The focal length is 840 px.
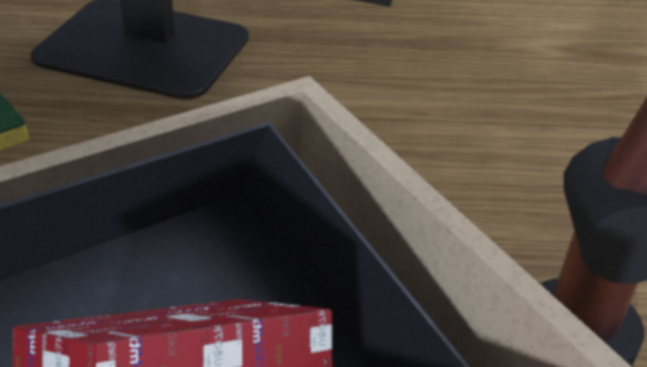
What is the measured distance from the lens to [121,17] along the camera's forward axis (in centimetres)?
104.5

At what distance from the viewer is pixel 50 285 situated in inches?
17.23

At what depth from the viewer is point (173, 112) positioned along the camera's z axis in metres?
0.907

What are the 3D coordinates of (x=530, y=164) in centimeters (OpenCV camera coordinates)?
(21.1, -2.0, 86.5)

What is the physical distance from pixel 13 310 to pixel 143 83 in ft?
1.776

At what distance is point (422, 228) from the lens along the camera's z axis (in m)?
0.472

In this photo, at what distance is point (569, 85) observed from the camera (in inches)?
38.87

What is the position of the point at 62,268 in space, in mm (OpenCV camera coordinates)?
(-139, 45, 447)

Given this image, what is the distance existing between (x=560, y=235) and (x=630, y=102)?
26.4cm

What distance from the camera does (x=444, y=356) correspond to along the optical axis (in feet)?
1.402

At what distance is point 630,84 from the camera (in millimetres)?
996

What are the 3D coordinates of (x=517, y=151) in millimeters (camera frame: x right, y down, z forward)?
(202, -33, 881)

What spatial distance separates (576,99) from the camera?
0.964 metres

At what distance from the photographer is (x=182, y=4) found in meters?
1.100
